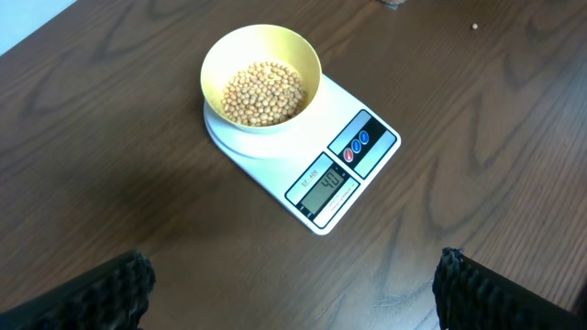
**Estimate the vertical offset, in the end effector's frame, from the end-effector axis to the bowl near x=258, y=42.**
up by 50 millimeters

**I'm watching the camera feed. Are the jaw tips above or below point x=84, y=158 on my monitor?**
below

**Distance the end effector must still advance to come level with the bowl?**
~280 millimeters

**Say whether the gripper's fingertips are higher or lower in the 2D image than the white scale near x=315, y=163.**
lower

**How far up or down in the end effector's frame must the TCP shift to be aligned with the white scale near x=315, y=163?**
down by 71 millimeters

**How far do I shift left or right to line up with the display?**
right by 32 millimeters

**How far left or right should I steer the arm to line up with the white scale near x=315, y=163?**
right by 22 millimeters

